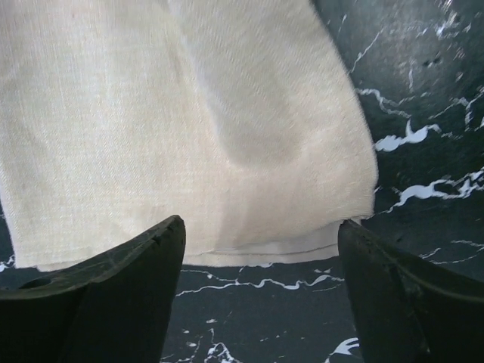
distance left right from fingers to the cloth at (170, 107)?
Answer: left 56 millimeters
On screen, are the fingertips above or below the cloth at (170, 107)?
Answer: below
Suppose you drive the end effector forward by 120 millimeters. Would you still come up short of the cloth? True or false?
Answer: false
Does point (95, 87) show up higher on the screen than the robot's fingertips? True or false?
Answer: true
